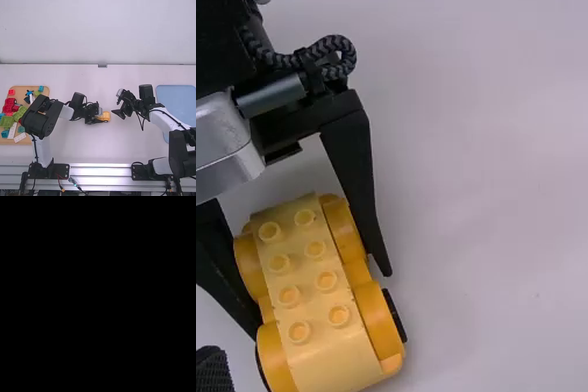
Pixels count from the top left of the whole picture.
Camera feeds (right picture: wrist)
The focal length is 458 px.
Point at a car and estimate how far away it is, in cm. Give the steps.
Pixel: (322, 297)
Endpoints: (264, 319), (372, 279)
Size in the image = sqrt((372 - 264)**2 + (319 - 279)**2) = 115 px
Real size ~ 4.9 cm
Distance = focal length * real size / size in the image = 458 * 4.9 / 115 = 19.5 cm
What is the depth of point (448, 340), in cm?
22.3
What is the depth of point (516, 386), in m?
0.213
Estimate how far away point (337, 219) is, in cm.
21.1
